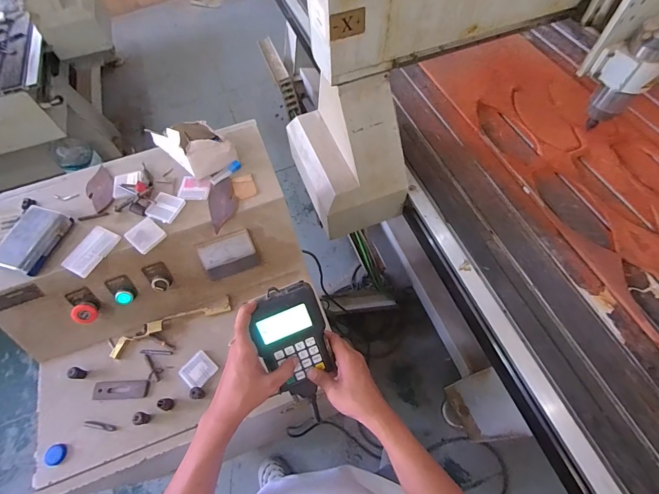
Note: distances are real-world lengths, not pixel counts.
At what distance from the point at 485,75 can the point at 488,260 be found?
75.4 centimetres

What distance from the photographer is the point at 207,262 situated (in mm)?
633

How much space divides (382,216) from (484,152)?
385 millimetres

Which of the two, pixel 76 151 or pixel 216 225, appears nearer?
pixel 216 225

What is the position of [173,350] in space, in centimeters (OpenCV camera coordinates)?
(-30.0, 20.0, 64.1)

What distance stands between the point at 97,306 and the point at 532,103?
140.0 cm

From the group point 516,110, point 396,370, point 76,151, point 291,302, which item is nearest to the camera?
point 291,302

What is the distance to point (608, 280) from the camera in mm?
851

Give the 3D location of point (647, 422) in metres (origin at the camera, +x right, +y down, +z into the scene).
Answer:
(0.669, 0.369, 0.712)

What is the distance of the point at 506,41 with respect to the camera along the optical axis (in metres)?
1.287

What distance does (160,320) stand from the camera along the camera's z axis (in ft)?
2.170

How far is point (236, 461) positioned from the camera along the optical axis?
52.38 inches

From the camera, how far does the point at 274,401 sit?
1.930ft

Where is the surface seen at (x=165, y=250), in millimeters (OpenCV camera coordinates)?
(-298, 7, 603)

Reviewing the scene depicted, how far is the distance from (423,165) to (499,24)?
1.310 ft

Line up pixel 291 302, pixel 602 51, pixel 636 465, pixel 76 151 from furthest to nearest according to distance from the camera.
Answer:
pixel 76 151, pixel 602 51, pixel 636 465, pixel 291 302

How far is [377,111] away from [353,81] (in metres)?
0.103

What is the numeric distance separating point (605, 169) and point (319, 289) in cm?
110.5

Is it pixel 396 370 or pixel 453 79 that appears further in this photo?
pixel 396 370

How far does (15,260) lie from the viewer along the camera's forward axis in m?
0.560

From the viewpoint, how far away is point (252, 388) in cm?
43.8

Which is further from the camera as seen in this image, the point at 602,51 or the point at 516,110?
the point at 516,110

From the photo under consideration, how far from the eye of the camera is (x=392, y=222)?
1.497 m
